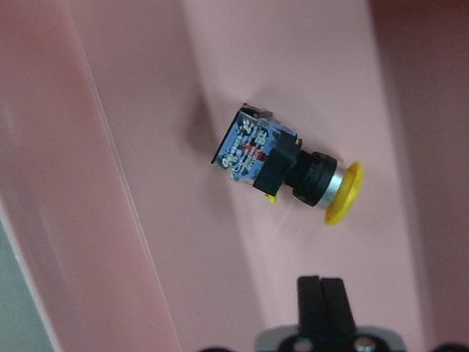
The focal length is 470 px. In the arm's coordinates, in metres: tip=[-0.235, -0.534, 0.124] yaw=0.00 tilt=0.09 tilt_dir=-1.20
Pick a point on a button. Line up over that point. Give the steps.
Button: at (288, 168)
Where the gripper would land: (299, 196)
Gap right in the picture ~ -0.007 m
Gap up in the picture ~ 0.026 m
Picture right, in the arm's axes = (cos(yaw), sin(yaw)) = (cos(0.00), sin(0.00)) = (1.000, 0.000)
Picture up, in the arm's axes = (-sin(yaw), cos(yaw)) = (0.000, 1.000)
Move = gap right * picture right + gap up * picture up = -0.007 * (1.000, 0.000) + 0.026 * (0.000, 1.000) = (-0.007, 0.026) m
Target = tip + move = (-0.235, -0.534) + (-0.007, 0.026) = (-0.242, -0.508) m
Length of the move = sqrt((-0.007)**2 + 0.026**2) = 0.027 m
Lined up already (within 0.02 m)? 0.027 >= 0.02, so no
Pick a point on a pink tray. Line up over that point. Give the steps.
Pink tray: at (112, 96)
Where the gripper would land: (299, 196)
Gap right in the picture ~ -0.104 m
Gap up in the picture ~ 0.063 m
Picture right, in the arm's axes = (cos(yaw), sin(yaw)) = (cos(0.00), sin(0.00)) = (1.000, 0.000)
Picture up, in the arm's axes = (-sin(yaw), cos(yaw)) = (0.000, 1.000)
Move = gap right * picture right + gap up * picture up = -0.104 * (1.000, 0.000) + 0.063 * (0.000, 1.000) = (-0.104, 0.063) m
Target = tip + move = (-0.235, -0.534) + (-0.104, 0.063) = (-0.339, -0.471) m
Length of the move = sqrt((-0.104)**2 + 0.063**2) = 0.122 m
Lined up already (within 0.02 m)? 0.122 >= 0.02, so no
